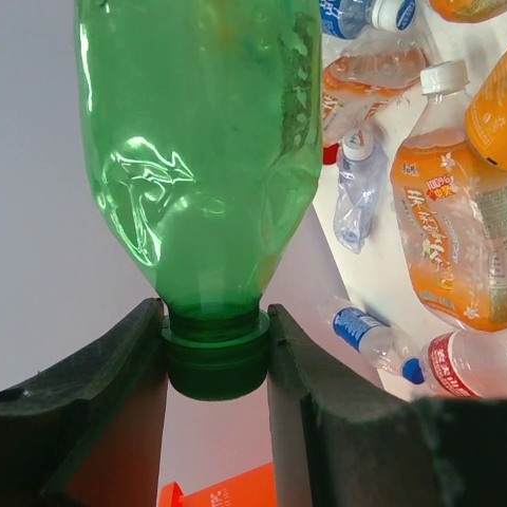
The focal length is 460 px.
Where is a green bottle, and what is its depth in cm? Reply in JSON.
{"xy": [202, 68], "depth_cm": 9.2}
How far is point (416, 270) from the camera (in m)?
0.39
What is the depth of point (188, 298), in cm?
11.2
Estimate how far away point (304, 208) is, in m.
0.11
